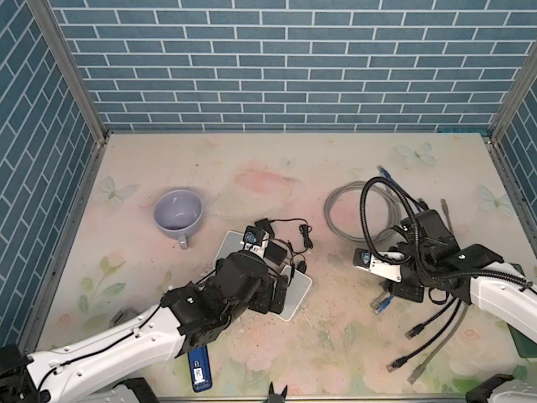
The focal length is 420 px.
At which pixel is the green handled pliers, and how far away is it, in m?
(274, 399), 0.780 m
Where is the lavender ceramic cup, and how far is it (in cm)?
(177, 212), 102.8 cm
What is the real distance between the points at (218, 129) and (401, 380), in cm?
82.7
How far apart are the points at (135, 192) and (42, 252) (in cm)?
25.5
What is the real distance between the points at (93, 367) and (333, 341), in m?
0.515
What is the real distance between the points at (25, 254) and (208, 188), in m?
0.440
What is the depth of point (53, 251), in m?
1.037
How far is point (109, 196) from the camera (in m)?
1.095
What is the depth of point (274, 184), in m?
1.120
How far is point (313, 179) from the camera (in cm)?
114.1
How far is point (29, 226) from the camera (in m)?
0.930
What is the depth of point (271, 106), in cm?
120.8
